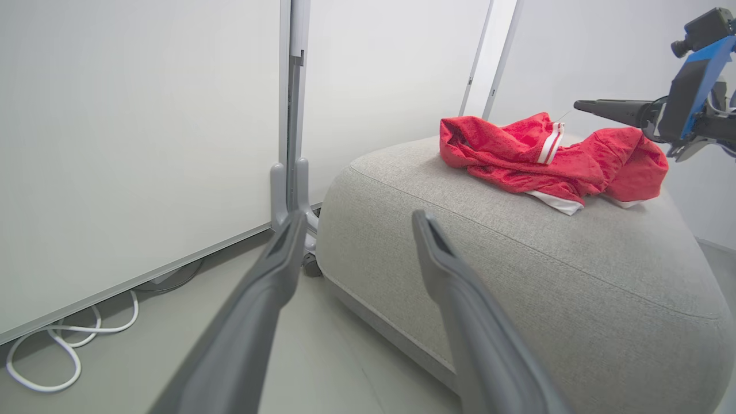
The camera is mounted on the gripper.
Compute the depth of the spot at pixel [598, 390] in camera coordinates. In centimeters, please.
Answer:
About 27.7cm
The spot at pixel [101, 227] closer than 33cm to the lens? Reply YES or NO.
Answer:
NO
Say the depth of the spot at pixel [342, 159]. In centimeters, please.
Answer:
About 89.1cm
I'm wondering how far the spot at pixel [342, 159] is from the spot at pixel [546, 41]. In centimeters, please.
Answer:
About 102.6cm
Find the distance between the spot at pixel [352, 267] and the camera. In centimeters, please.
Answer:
About 48.3cm
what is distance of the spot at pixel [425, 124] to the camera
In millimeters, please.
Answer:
About 1242mm
